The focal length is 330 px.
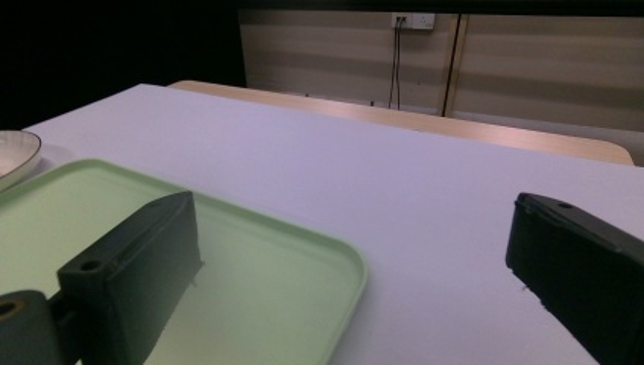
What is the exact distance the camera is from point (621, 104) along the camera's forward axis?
1.197 meters

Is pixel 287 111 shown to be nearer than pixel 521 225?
No

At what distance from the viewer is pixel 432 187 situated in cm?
32.3

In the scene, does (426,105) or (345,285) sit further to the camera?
(426,105)

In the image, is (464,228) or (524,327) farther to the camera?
(464,228)

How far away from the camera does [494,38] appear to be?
1.271 meters

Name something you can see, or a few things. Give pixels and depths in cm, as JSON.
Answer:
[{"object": "tray", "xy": [289, 257], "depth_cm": 25.6}]

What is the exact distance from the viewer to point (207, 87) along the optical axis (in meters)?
0.688

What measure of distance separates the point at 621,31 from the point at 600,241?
4.912 feet

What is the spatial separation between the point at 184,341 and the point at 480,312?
0.189 metres

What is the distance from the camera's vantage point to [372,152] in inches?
15.13

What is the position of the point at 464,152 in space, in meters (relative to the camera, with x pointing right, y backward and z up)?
(0.161, -0.372, 0.033)

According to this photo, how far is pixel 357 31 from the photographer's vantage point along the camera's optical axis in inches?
57.36

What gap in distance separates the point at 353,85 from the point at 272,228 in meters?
1.423

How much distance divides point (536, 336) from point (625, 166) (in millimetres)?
248

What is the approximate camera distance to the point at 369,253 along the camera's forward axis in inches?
10.15

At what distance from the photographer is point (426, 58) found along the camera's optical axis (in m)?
1.401

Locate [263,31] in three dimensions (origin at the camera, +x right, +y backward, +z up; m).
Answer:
(-0.292, -1.661, 0.761)
